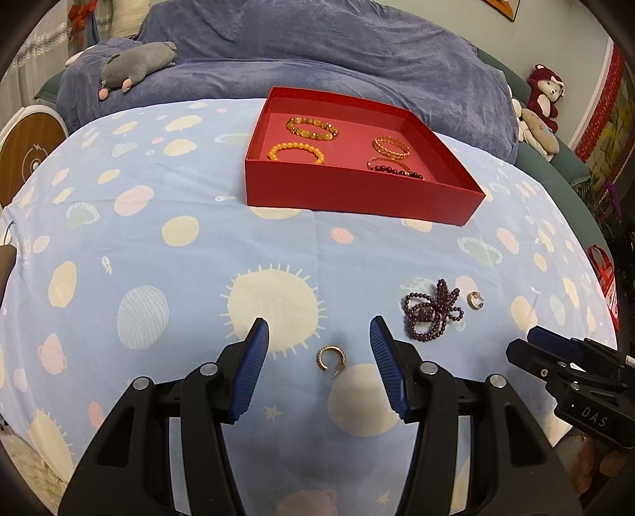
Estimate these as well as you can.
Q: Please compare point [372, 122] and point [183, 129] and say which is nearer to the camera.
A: Point [183, 129]
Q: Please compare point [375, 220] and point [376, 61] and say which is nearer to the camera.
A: Point [375, 220]
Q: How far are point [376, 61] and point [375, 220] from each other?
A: Around 1.17 m
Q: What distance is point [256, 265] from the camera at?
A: Around 0.17 m
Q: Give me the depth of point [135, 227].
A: Around 0.17 m
